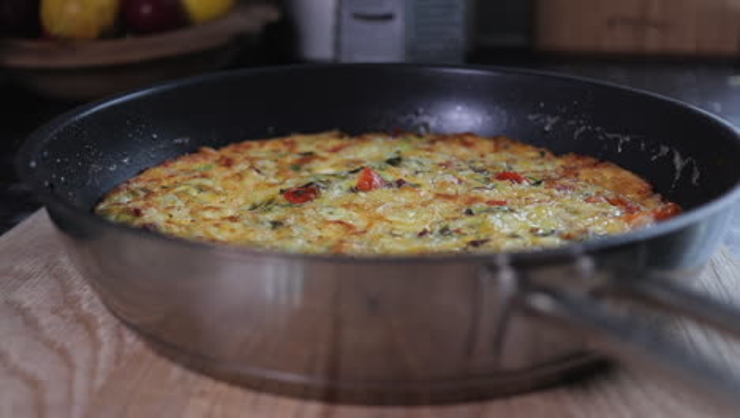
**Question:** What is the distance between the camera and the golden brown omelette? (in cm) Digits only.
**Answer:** 51.1

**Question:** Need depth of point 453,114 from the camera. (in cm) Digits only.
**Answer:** 57.6

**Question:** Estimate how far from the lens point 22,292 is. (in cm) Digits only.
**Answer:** 47.0

